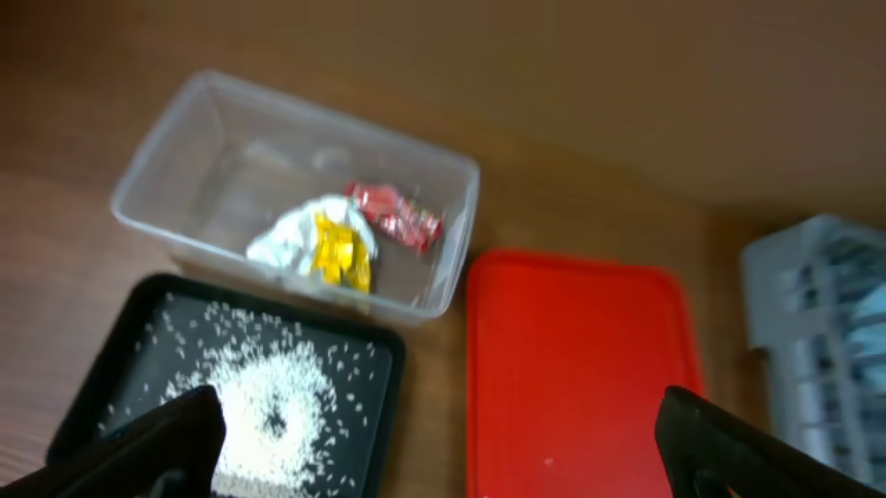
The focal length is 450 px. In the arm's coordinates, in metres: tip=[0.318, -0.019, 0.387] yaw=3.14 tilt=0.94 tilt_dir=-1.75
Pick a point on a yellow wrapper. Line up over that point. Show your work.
Yellow wrapper: pixel (342, 255)
Spot straight below the gripper: (348, 456)
Gap right in the image ≈ -0.027 m
Gap up in the image ≈ 0.192 m
Image right, in the arm's axes = (cos(yaw), sin(yaw)) = (cos(3.14), sin(3.14)) = (-1.000, 0.002)
Image up, in the arm's axes = (-sin(yaw), cos(yaw)) = (-0.002, -1.000)
Move = gap right × image right + gap up × image up = -0.027 × (-1.000, 0.002) + 0.192 × (-0.002, -1.000) = (0.027, -0.192) m
Target = tip + move = (0.318, -0.019) + (0.027, -0.192) = (0.345, -0.211) m
Length of the move = √(0.027² + (-0.192)²) = 0.194 m
Lined up before moving (within 0.02 m)? 0.194 ≥ 0.02, so no
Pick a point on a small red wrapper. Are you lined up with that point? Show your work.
Small red wrapper: pixel (407, 222)
Spot straight below the gripper: (348, 456)
Gap right in the image ≈ 0.042 m
Gap up in the image ≈ 0.250 m
Image right, in the arm's axes = (cos(yaw), sin(yaw)) = (cos(3.14), sin(3.14)) = (-1.000, 0.002)
Image up, in the arm's axes = (-sin(yaw), cos(yaw)) = (-0.002, -1.000)
Move = gap right × image right + gap up × image up = 0.042 × (-1.000, 0.002) + 0.250 × (-0.002, -1.000) = (-0.043, -0.250) m
Target = tip + move = (0.318, -0.019) + (-0.043, -0.250) = (0.275, -0.269) m
Length of the move = √((-0.043)² + (-0.250)²) = 0.254 m
Lined up (within 0.02 m)? 0.254 ≥ 0.02, so no
